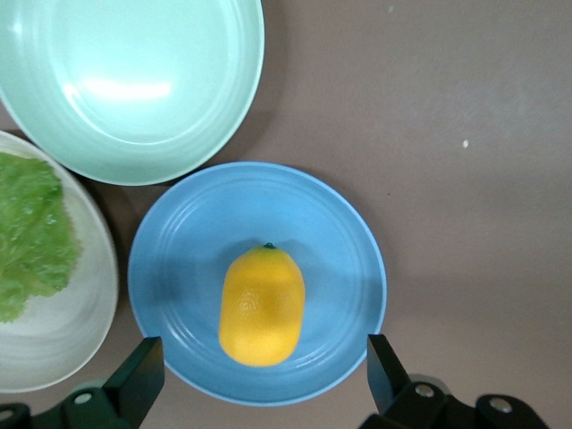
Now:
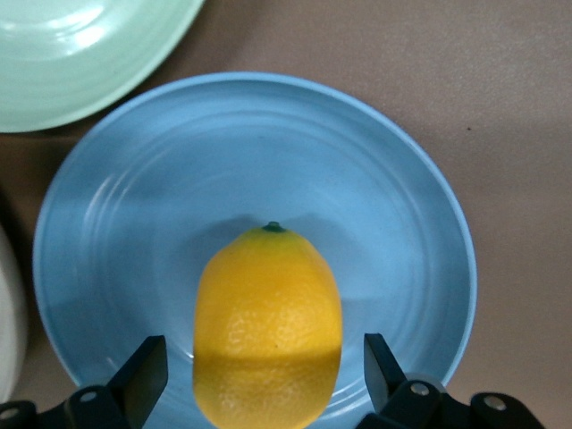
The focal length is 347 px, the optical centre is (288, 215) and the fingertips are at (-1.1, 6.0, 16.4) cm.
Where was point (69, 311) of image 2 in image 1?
[144, 290]
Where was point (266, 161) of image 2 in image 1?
[268, 207]
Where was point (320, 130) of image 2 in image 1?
[300, 192]
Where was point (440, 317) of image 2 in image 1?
[368, 306]
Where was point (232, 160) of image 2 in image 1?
[248, 205]
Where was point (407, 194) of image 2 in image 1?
[350, 231]
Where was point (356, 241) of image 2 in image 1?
[319, 257]
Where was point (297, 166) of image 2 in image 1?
[286, 211]
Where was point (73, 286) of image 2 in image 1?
[148, 275]
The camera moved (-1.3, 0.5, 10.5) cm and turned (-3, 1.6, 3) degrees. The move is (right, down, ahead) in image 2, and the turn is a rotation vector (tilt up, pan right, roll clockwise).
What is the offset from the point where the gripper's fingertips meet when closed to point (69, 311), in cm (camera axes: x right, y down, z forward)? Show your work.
In image 1: (144, 290)
Lens distortion: small
Corrected for the turn = (144, 290) rotated by (3, -1.6, -3) degrees = (138, 280)
Parallax in x = 138 - 69 = 69 px
Pixels from centre = 138 - 288 = -150 px
Depth = (focal length · move right - pixels from centre · move ahead) / parallax = (347 · (-1.3) - (-150) · 10.5) / 69 = (-451.1 - (-1575)) / 69 = 1123.9 / 69 = 16.3 cm
Right of the camera ≈ -10.4 cm
Down from the camera ≈ 4.6 cm
Offset = (right, down, depth) - fingertips = (-10.4, 4.6, 16.3) - (-1.1, 6.0, 16.4) = (-9.3, -1.4, -0.1) cm
Would closing now pinch that exact spot? no
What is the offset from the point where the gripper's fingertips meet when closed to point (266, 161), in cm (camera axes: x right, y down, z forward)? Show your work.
In image 1: (268, 207)
Lens distortion: small
Corrected for the turn = (268, 207) rotated by (3, -1.6, -3) degrees = (257, 190)
Parallax in y = 190 - 161 = 29 px
Pixels from centre = 190 - 215 = -25 px
Depth = (focal length · move down - pixels from centre · move ahead) / parallax = (347 · 0.5 - (-25) · 10.5) / 29 = (173.5 - (-262.5)) / 29 = 436 / 29 = 15.0 cm
Right of the camera = (x - centre x) · depth / focal length = (266 - 288) · 15.0 / 347 = -1.0 cm
Down from the camera = (y - centre y) · depth / focal length = (161 - 215) · 15.0 / 347 = -2.3 cm
Offset = (right, down, depth) - fingertips = (-1.0, -2.3, 15.0) - (-1.1, 6.0, 16.4) = (0.1, -8.3, -1.4) cm
Would closing now pinch that exact spot? no
